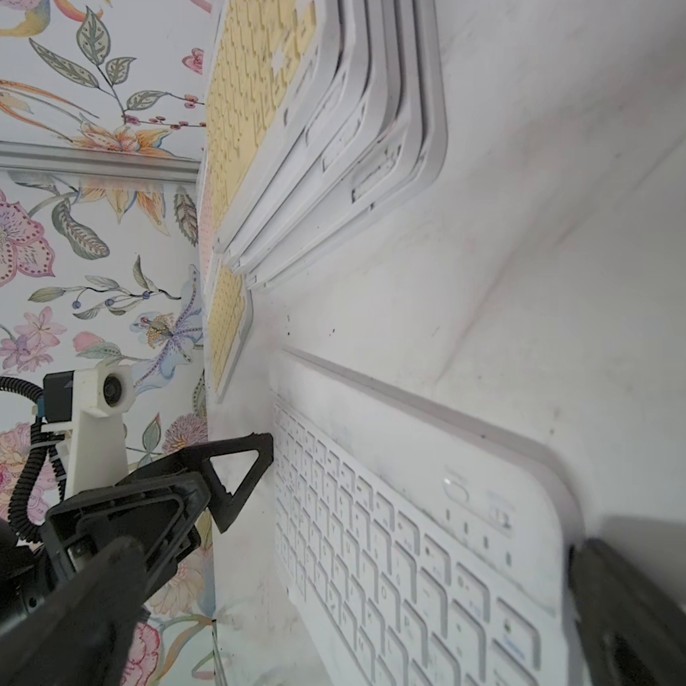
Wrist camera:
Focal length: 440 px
Along the approach axis only, how far from the fingertips to the yellow-keyed keypad located at (265, 40)? A rough figure will do. Don't use digits. -> one hundred fifty-two millimetres
Gripper-to-yellow-keyed keypad located at (265, 40) alignment offset, please. A rough figure will do. Don't use digits. -> thirty-nine millimetres to the left; one hundred two millimetres up
